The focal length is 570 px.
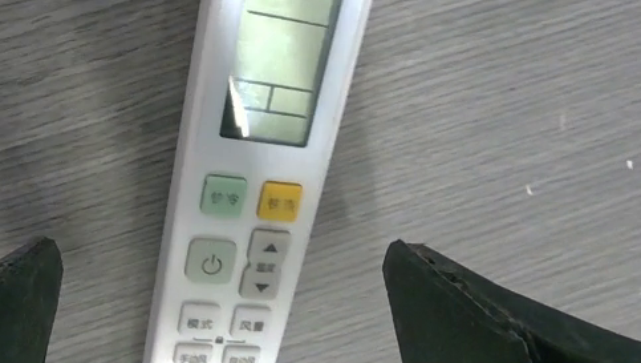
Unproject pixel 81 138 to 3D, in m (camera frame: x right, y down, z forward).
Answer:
(-0.061, -0.011, 0.139)

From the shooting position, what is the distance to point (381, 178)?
0.169 meters

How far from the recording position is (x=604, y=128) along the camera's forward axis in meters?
0.185

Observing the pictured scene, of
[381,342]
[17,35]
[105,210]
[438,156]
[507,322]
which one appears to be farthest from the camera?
[381,342]

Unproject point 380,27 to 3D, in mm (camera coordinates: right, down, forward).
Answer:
(15, -40, 151)

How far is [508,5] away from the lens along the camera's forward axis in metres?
0.159

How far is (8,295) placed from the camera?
10.5 cm

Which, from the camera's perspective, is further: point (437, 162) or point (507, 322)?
point (437, 162)

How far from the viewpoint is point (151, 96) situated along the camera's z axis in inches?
5.51

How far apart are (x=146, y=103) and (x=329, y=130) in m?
0.046

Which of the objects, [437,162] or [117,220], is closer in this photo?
[117,220]

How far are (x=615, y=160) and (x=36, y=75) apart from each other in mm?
172

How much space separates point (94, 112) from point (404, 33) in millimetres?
82

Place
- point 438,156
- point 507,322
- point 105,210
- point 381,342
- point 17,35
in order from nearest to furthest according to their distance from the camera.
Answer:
1. point 507,322
2. point 17,35
3. point 105,210
4. point 438,156
5. point 381,342

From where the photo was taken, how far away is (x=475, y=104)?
6.64 inches

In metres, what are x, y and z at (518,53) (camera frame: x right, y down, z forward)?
(0.054, -0.035, 0.166)

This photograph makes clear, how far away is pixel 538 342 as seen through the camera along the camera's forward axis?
0.085 meters

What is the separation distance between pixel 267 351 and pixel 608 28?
0.131 metres

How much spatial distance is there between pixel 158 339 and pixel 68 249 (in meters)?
0.035

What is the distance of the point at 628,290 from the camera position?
0.218 meters

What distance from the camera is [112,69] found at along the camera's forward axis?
134 mm

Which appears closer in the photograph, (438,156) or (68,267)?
(68,267)

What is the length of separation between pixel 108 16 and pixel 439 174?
103 millimetres
